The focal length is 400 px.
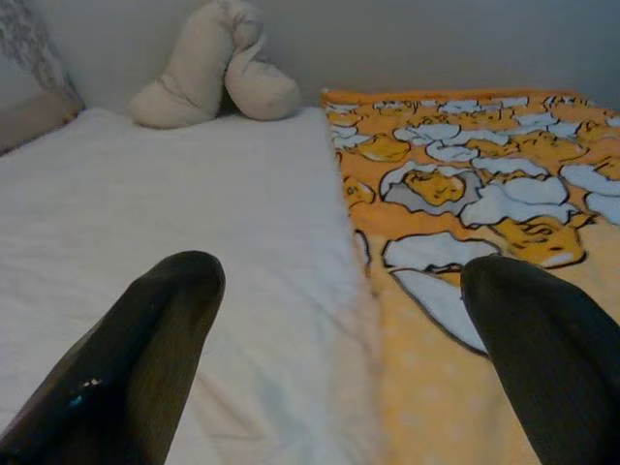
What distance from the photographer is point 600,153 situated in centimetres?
73.8

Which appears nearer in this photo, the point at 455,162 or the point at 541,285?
the point at 541,285

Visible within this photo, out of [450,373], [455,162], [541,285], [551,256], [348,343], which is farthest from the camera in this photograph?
[455,162]

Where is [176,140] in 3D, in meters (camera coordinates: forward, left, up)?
(0.912, 0.318, 0.216)

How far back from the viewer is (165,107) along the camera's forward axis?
100.5 cm

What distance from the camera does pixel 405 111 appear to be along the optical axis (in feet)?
3.394

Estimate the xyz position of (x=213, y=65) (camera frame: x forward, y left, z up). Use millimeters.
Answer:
(1005, 257, 432)

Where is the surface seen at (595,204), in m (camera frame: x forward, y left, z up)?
(0.570, -0.411, 0.042)

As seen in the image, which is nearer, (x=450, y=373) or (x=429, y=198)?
(x=450, y=373)

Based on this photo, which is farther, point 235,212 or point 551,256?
point 235,212

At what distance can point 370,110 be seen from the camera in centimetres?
105.3

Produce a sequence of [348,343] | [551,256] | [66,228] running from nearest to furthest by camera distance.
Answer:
1. [348,343]
2. [551,256]
3. [66,228]

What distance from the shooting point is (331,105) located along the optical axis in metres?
1.110

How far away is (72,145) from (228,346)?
78.8cm

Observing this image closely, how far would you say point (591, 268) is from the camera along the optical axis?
0.439 m

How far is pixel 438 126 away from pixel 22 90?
102.2 cm

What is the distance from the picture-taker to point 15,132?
3.042 ft

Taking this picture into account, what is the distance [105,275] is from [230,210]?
20.6cm

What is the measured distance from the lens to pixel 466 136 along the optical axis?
2.819 feet

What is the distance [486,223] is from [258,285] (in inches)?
12.45

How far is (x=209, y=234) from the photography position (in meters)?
0.555

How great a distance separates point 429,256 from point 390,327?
7.00 inches
